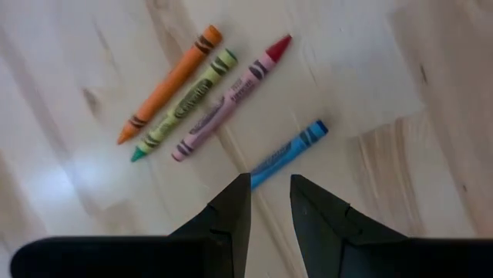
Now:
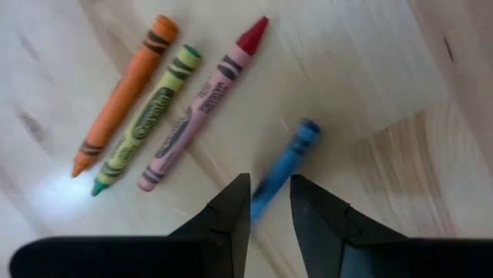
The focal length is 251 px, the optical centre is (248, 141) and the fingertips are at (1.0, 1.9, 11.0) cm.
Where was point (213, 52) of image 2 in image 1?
[246, 56]
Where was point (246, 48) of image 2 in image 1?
[272, 56]
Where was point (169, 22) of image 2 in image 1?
[215, 31]
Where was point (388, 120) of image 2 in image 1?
[375, 123]
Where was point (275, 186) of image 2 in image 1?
[280, 164]
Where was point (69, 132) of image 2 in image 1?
[119, 107]
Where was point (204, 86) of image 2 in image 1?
[236, 82]
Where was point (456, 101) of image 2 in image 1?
[427, 113]
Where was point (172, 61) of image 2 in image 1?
[214, 59]
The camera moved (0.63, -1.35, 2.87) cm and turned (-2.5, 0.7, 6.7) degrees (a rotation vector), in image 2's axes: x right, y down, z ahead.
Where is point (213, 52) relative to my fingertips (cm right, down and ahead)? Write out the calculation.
In image 1: (246, 56)
Lens distortion: small
Without the rotation = (246, 56) rotated by (2.5, -0.7, -6.7) degrees = (232, 45)
Parallax in x = 232 - 213 = 19 px
Pixels from centre = 232 - 248 = -16 px
Depth = (focal length * move right - pixels from centre * move ahead) / parallax = (251 * 0.63 - (-16) * 2.87) / 19 = (158.13 - (-45.92)) / 19 = 204.05 / 19 = 10.7 cm
Right of the camera = (x - centre x) * depth / focal length = (213 - 248) * 10.7 / 251 = -1.5 cm
Down from the camera = (y - centre y) * depth / focal length = (52 - 141) * 10.7 / 251 = -3.8 cm
From the fingertips = (right, down, depth) - fingertips = (-1.5, -3.8, 10.7) - (1.0, 1.9, 11.0) = (-2.5, -5.7, -0.3) cm
Between the fingers? no
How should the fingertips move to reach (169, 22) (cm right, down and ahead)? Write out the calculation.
In image 1: (215, 31)
Lens distortion: small
Without the rotation = (215, 31) rotated by (2.5, -0.7, -6.7) degrees = (198, 22)
Parallax in x = 198 - 169 = 29 px
Pixels from centre = 198 - 248 = -50 px
Depth = (focal length * move right - pixels from centre * move ahead) / parallax = (251 * 0.63 - (-50) * 2.87) / 29 = (158.13 - (-143.5)) / 29 = 301.63 / 29 = 10.4 cm
Right of the camera = (x - centre x) * depth / focal length = (169 - 248) * 10.4 / 251 = -3.3 cm
Down from the camera = (y - centre y) * depth / focal length = (22 - 141) * 10.4 / 251 = -4.9 cm
From the fingertips = (right, down, depth) - fingertips = (-3.3, -4.9, 10.4) - (1.0, 1.9, 11.0) = (-4.3, -6.8, -0.6) cm
Between the fingers? no
